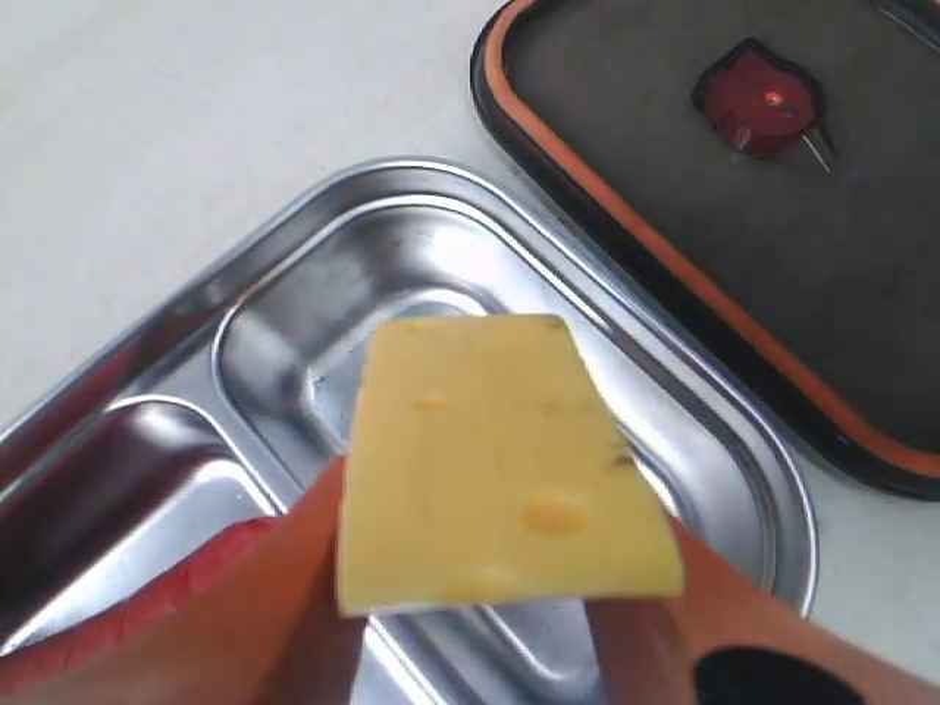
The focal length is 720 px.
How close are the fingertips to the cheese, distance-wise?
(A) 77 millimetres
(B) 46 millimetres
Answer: B
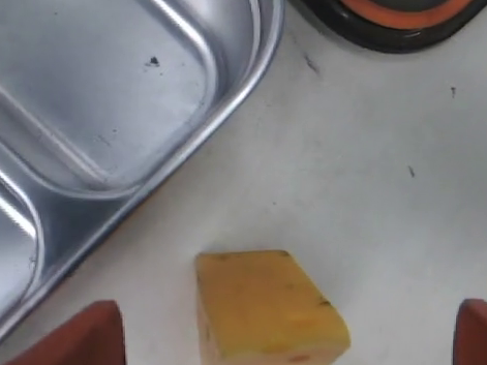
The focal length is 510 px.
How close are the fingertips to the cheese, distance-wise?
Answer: 7 millimetres
